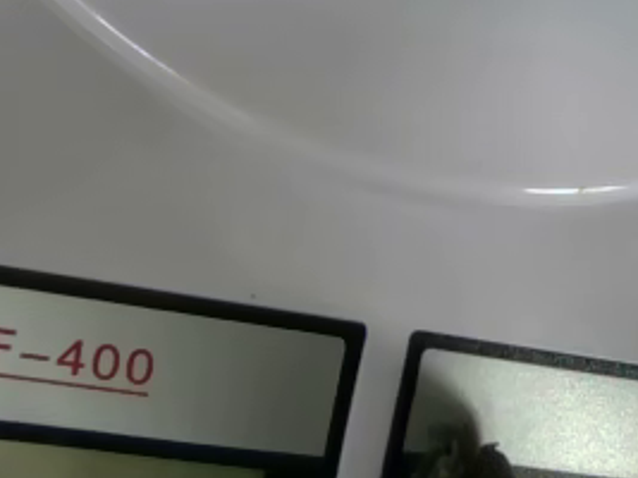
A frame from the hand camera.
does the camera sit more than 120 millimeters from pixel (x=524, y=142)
No.

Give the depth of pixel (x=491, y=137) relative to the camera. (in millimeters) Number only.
82

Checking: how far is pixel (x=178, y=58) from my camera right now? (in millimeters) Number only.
82

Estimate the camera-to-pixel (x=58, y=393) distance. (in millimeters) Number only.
95

